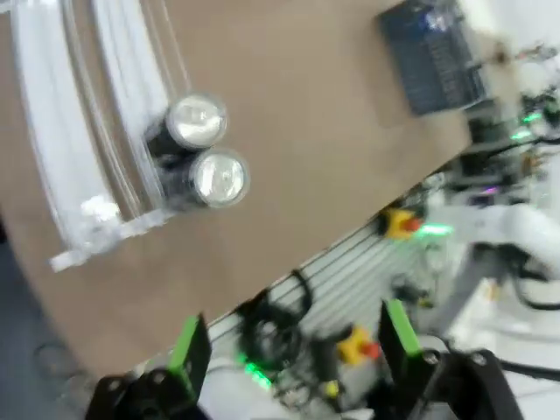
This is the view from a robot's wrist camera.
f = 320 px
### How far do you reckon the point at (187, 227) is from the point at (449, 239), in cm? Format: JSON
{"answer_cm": 80.4}

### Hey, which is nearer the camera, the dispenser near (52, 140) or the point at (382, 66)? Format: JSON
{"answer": "dispenser near (52, 140)"}

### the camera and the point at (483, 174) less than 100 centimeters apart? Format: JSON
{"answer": false}

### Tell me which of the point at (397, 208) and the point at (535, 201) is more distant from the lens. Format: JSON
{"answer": "point at (535, 201)"}

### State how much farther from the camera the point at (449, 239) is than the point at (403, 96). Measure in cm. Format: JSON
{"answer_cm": 19.5}

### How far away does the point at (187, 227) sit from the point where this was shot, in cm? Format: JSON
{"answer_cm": 40.5}

